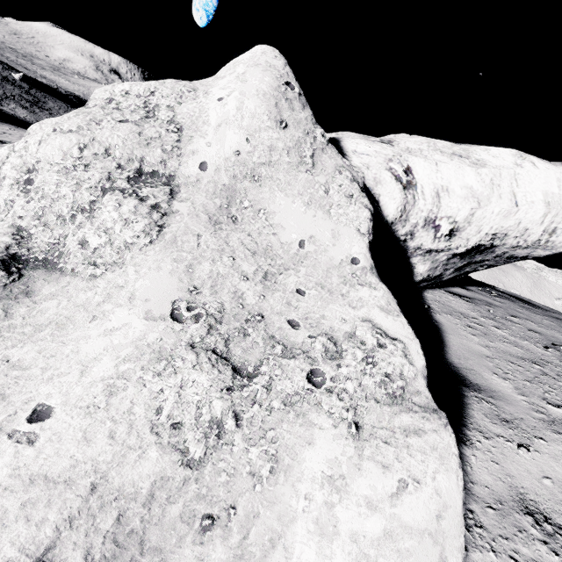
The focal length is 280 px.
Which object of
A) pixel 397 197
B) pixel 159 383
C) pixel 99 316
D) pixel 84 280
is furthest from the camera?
pixel 397 197

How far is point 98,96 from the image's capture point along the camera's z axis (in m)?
2.29

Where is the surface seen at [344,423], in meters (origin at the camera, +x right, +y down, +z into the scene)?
(0.29, 0.66, 1.29)

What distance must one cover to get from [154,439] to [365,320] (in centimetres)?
131

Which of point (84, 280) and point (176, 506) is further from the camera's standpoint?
point (84, 280)

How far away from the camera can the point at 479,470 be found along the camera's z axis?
1.74m

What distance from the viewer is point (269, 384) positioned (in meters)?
1.44

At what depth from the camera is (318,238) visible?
7.03 feet

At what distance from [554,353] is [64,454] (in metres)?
4.94

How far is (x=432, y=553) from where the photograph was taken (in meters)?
1.04

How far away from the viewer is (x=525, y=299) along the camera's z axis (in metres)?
6.83

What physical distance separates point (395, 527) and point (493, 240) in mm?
3864

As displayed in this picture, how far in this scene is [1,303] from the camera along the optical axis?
5.01 ft

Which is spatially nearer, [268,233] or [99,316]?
[99,316]

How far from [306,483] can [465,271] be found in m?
4.62

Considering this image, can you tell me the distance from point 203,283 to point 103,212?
0.82 m

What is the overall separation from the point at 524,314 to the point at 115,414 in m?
6.33

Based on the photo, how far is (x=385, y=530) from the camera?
3.39ft

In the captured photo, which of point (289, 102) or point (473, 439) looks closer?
point (473, 439)

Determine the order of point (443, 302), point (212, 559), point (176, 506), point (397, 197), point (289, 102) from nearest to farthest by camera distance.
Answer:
point (212, 559)
point (176, 506)
point (289, 102)
point (397, 197)
point (443, 302)

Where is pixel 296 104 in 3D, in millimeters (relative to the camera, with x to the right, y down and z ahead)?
(127, -1461, 2320)

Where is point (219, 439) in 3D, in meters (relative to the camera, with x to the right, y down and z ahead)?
(-0.28, 0.71, 1.26)

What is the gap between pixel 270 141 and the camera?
215 centimetres
